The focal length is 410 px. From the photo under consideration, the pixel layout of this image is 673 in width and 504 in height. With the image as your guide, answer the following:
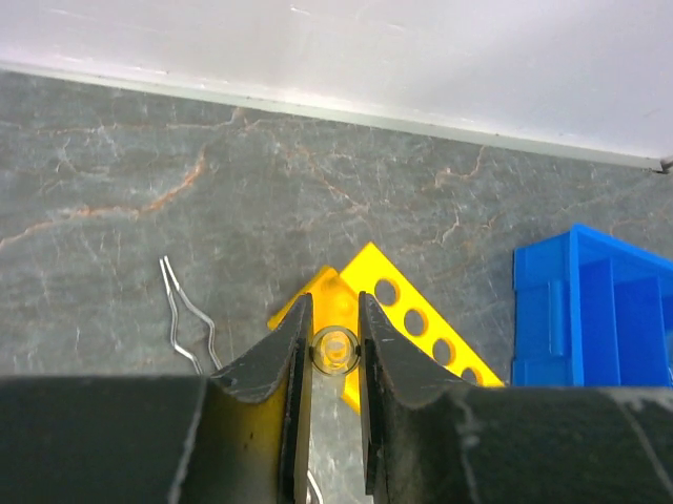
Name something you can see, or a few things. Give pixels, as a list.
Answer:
- clear rod [335, 349]

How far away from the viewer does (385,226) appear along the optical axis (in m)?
0.429

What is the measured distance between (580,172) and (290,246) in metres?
0.457

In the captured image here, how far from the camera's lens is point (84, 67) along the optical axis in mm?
348

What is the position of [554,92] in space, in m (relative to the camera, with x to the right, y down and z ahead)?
(0.251, -0.190, 0.483)

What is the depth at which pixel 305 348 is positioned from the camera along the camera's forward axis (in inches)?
3.75

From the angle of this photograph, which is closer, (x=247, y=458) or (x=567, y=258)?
(x=247, y=458)

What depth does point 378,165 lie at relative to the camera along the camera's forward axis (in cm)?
44.7

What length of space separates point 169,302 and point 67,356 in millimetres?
77

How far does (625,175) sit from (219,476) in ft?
2.497

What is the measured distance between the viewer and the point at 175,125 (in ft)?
1.207

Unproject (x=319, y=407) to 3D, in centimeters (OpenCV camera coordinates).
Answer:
(-2.0, 13.3, 35.2)

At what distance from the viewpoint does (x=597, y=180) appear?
1.975ft

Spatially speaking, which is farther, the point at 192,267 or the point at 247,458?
the point at 192,267

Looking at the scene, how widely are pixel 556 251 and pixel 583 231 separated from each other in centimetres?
3.2

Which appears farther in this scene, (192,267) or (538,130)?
(538,130)

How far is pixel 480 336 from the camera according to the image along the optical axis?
17.35 inches

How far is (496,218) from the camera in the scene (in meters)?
0.497
